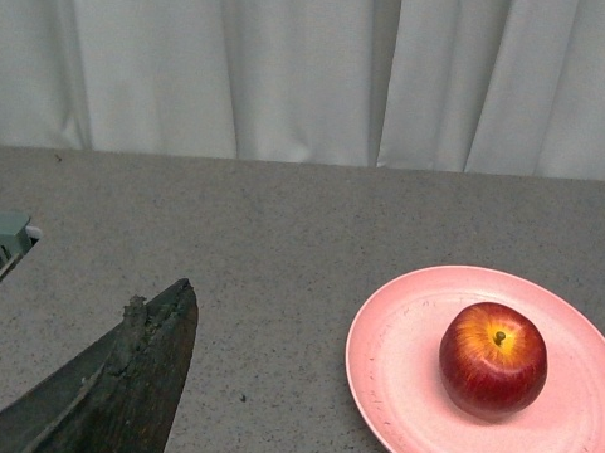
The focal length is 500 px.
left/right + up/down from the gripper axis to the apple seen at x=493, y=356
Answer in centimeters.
9 centimeters right, 20 centimeters down.

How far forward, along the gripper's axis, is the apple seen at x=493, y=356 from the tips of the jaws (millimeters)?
171 millimeters.

